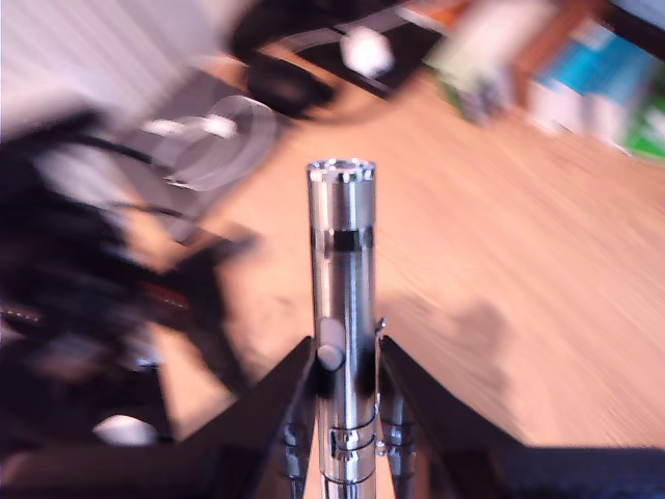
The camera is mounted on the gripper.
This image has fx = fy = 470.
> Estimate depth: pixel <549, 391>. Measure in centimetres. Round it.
34
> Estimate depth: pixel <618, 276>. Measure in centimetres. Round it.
36
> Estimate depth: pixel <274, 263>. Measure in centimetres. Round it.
53
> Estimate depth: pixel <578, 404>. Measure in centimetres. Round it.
33
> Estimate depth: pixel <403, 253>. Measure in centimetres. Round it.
46
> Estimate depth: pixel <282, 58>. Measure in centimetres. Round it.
74
